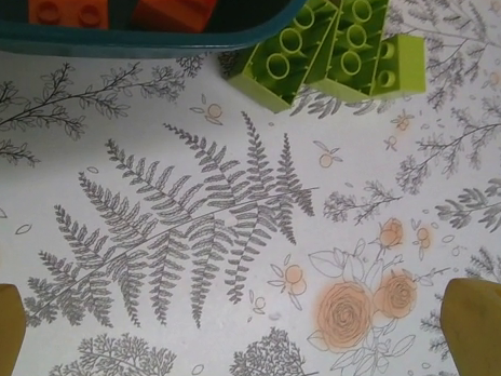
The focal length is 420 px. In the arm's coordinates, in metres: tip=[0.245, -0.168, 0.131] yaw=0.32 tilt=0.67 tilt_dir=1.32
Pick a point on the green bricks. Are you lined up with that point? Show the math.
Green bricks: pixel (334, 49)
Where the gripper would land, going straight down: (133, 242)
Offset right in the image ≈ 0.108 m
Offset up in the image ≈ 0.102 m
Image right, in the arm's axes = (cos(yaw), sin(yaw)) = (cos(0.32), sin(0.32)) = (0.949, 0.315)
Image up, in the arm's axes = (-sin(yaw), cos(yaw)) = (-0.315, 0.949)
Move = offset right × image right + offset up × image up = 0.108 × (0.949, 0.315) + 0.102 × (-0.315, 0.949) = (0.070, 0.131) m
New position = tip + move = (0.245, -0.168) + (0.070, 0.131) = (0.315, -0.037) m
Length of the move = √(0.070² + 0.131²) = 0.149 m
Lined up (within 0.02 m)? 0.149 ≥ 0.02, so no
